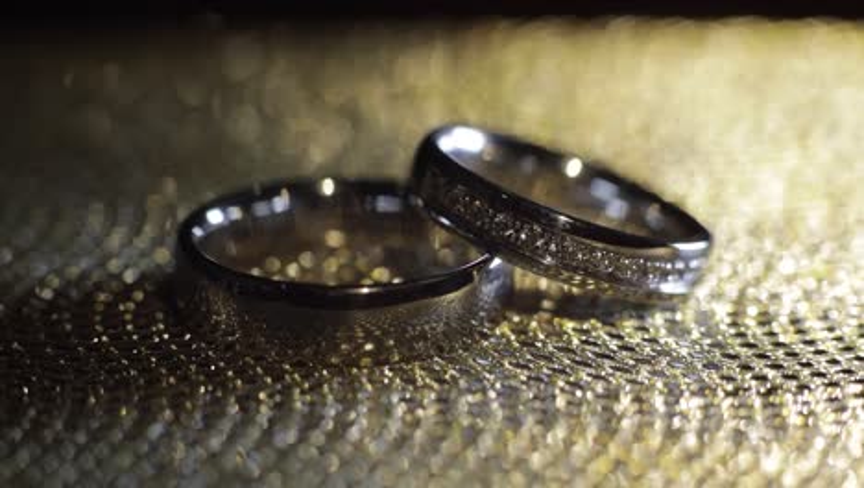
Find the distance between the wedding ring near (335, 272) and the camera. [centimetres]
12.1 centimetres

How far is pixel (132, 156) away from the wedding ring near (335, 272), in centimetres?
2.7 centimetres

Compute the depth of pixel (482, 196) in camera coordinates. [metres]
0.111 metres

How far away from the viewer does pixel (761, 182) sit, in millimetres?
135 millimetres

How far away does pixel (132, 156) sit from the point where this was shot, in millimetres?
140 millimetres

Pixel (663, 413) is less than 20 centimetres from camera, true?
Yes

